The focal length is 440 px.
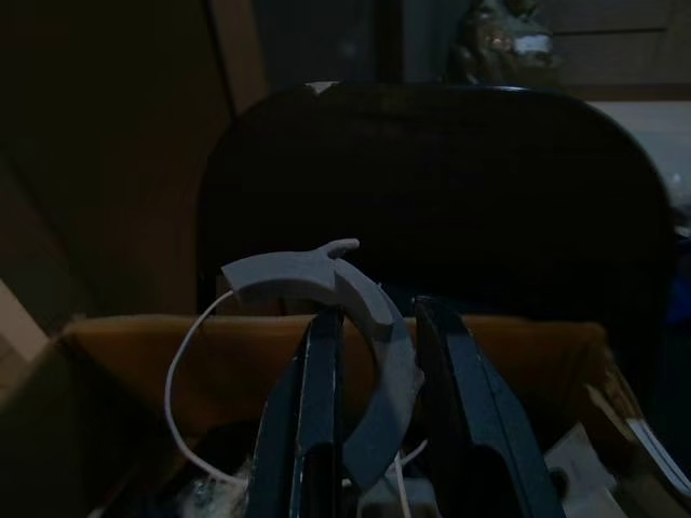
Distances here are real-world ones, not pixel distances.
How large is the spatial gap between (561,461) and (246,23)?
0.515 m

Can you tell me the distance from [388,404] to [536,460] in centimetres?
3.3

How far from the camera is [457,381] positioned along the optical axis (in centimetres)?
7.6

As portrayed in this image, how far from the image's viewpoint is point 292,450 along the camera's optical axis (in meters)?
0.067

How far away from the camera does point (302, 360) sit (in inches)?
3.38

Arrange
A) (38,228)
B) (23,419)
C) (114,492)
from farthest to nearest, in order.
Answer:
(38,228) → (114,492) → (23,419)

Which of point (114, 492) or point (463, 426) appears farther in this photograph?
point (114, 492)

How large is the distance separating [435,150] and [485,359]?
0.301 meters

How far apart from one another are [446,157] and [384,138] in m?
0.055

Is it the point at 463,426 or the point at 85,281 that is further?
the point at 85,281

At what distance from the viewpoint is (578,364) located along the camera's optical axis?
33.5 cm

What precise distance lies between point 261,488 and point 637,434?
0.285 m

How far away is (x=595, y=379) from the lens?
31.8 cm

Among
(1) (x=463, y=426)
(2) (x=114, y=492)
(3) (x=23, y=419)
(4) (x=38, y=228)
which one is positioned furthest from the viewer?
(4) (x=38, y=228)

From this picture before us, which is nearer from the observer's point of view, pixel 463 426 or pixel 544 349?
pixel 463 426

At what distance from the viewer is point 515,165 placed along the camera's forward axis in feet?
1.119

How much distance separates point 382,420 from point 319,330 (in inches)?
0.91

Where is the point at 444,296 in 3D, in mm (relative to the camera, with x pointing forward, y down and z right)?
(382, 37, 85)

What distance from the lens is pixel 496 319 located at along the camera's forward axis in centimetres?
35.0

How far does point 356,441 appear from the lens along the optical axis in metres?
0.089

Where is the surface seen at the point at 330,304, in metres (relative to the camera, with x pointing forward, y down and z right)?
(0.114, 0.013, -0.004)

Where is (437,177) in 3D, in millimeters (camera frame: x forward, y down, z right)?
(364, -63, 76)

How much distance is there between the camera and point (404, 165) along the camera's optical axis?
372 mm
